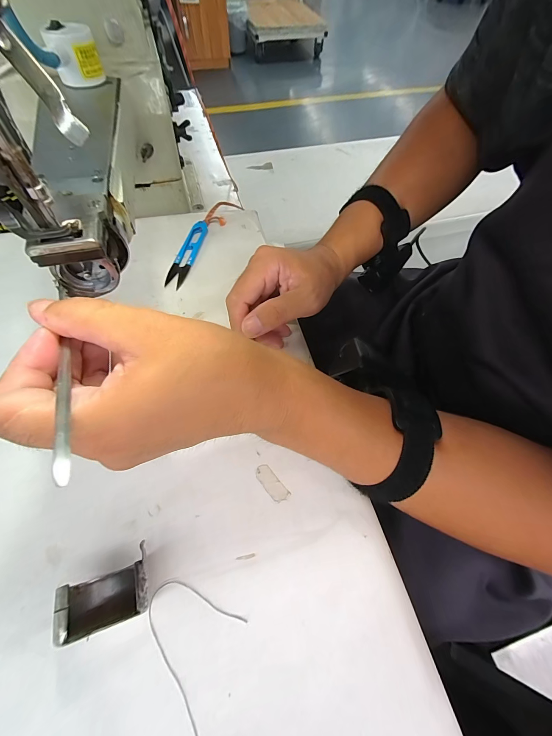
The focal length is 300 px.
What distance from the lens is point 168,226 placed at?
37.3 cm

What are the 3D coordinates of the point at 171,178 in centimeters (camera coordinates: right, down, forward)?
(-12.6, -22.7, 35.6)

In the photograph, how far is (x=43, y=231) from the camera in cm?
14.4

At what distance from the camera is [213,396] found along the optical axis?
13.7 cm

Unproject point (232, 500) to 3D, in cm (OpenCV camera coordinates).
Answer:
(-3.2, 9.9, 22.2)

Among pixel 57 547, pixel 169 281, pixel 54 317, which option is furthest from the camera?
pixel 169 281

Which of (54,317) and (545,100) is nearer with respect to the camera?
(54,317)

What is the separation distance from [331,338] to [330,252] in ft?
0.604

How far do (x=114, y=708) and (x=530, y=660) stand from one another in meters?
0.530

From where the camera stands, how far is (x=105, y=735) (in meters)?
0.165

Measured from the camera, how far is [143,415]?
0.407 feet

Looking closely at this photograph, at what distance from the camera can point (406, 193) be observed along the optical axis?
0.307 m

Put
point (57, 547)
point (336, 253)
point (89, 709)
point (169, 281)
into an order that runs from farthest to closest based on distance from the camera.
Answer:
point (169, 281) → point (336, 253) → point (57, 547) → point (89, 709)

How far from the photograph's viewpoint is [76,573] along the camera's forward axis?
195 mm

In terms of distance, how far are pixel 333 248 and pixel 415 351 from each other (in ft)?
0.642

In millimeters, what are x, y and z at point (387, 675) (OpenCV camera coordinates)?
(66, 182, 176)

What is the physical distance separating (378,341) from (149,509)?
1.154 feet

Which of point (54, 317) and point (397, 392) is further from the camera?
point (397, 392)

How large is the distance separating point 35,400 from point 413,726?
0.260 metres

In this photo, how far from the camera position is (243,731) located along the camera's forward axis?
0.538 feet

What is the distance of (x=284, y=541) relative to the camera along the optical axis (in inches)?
8.21

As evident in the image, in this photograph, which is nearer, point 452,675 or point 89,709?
point 89,709

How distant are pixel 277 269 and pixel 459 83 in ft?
0.825
